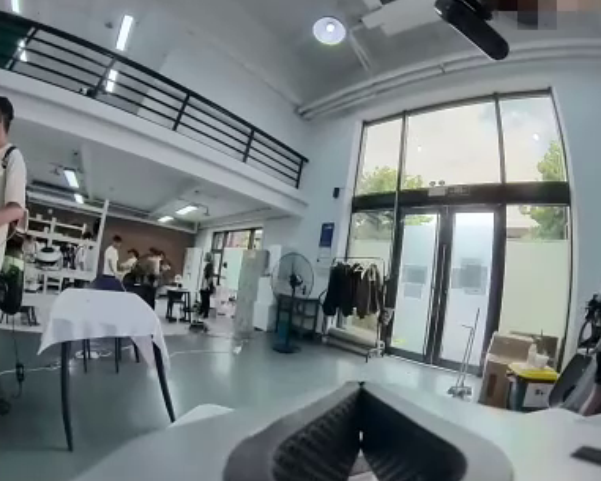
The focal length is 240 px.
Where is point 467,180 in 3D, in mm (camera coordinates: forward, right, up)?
(3046, 2501, 991)

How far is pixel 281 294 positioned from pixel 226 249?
365.8 centimetres

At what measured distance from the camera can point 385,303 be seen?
3.58 meters

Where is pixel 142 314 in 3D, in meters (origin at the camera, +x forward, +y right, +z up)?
(1.424, -1.036, -0.449)

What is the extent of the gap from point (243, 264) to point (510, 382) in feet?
16.90

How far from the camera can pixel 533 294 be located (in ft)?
6.91

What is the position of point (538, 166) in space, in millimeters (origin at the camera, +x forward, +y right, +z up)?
(2291, 3272, 1180)

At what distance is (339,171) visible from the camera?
4529 mm

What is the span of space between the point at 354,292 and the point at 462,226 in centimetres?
196.9

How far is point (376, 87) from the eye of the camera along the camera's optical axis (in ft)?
12.88

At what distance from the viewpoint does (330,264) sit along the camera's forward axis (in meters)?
4.20

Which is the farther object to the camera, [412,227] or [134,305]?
[412,227]

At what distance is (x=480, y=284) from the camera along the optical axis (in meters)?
2.66

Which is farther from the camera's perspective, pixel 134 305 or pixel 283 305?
pixel 283 305

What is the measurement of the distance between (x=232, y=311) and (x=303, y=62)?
618.7 centimetres

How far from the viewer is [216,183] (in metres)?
3.84

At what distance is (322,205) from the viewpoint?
4.64 m

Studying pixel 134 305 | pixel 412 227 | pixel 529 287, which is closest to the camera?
pixel 134 305

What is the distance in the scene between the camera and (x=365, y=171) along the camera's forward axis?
450.5 centimetres

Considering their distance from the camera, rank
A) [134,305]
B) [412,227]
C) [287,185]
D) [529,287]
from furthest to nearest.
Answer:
[287,185] > [412,227] > [529,287] > [134,305]

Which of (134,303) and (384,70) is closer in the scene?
(134,303)

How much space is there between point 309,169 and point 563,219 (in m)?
4.67

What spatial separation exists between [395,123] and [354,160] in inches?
44.18
